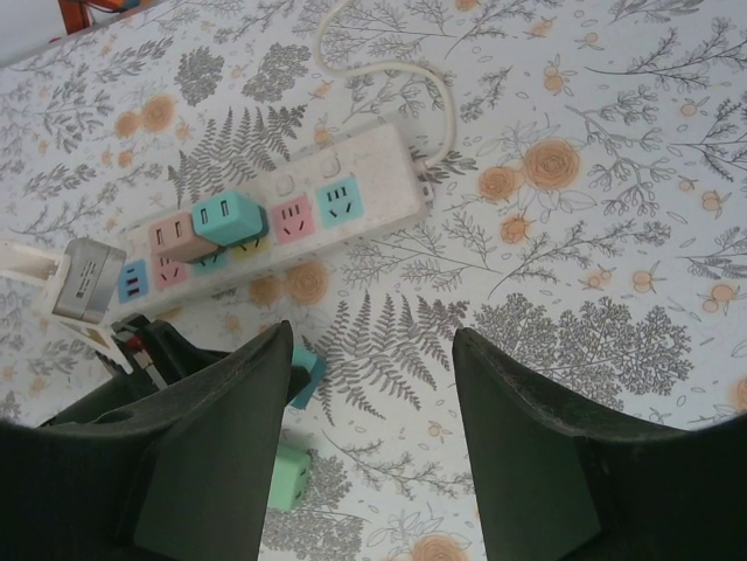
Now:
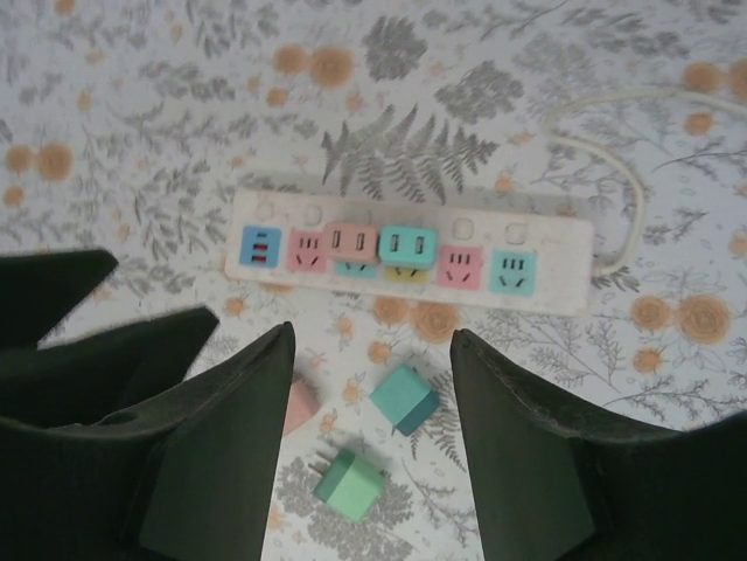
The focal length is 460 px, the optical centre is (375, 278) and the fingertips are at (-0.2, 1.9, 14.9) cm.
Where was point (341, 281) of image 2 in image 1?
[202, 279]
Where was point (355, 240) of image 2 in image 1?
[174, 230]
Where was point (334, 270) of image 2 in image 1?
[193, 273]
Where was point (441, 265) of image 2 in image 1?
[277, 225]
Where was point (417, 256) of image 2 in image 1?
[225, 218]
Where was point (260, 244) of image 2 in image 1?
[132, 279]
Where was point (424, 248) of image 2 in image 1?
[229, 209]
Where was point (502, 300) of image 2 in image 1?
[339, 231]
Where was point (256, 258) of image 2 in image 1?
[131, 293]
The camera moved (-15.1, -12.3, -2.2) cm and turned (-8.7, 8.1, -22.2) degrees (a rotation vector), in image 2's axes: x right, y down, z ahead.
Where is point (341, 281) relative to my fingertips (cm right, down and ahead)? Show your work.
Same point in image 1: (202, 279)
Lens distortion: small
Corrected for the turn = (202, 279) rotated by (8.7, -8.1, 22.2) degrees = (148, 123)
Shift in x = 148 - 341 = -193 px
Pixels from centre = 148 - 375 = -227 px
Depth = (focal length × move right - pixels from centre × move ahead) / shift = (460 × (-15.1) - (-227) × (-2.2)) / (-193) = (-6946 - 499.4) / (-193) = -7445.4 / (-193) = 38.6 cm
Right of the camera = (x - centre x) × depth / focal length = (341 - 375) × 38.6 / 460 = -2.9 cm
Down from the camera = (y - centre y) × depth / focal length = (281 - 278) × 38.6 / 460 = 0.3 cm
From the fingertips = (right, down, depth) - fingertips = (-2.9, 0.3, 38.6) - (-0.2, 1.9, 14.9) = (-2.7, -1.6, 23.7) cm
Would closing now pinch that exact spot? no
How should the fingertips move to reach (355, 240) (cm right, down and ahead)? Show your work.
Same point in image 1: (174, 230)
Lens distortion: small
Corrected for the turn = (174, 230) rotated by (8.7, -8.1, 22.2) degrees = (134, 57)
Shift in x = 134 - 355 = -221 px
Pixels from centre = 134 - 375 = -241 px
Depth = (focal length × move right - pixels from centre × move ahead) / shift = (460 × (-15.1) - (-241) × (-2.2)) / (-221) = (-6946 - 530.2) / (-221) = -7476.2 / (-221) = 33.8 cm
Right of the camera = (x - centre x) × depth / focal length = (355 - 375) × 33.8 / 460 = -1.5 cm
Down from the camera = (y - centre y) × depth / focal length = (240 - 278) × 33.8 / 460 = -2.8 cm
From the fingertips = (right, down, depth) - fingertips = (-1.5, -2.8, 33.8) - (-0.2, 1.9, 14.9) = (-1.3, -4.7, 18.9) cm
Would closing now pinch that exact spot? no
